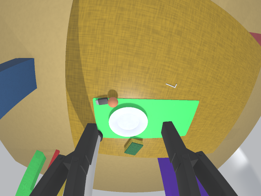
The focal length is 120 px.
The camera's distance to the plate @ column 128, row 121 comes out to 0.50 m.
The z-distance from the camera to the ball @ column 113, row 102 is 0.41 m.
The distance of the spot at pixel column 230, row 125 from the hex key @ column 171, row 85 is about 0.63 m.
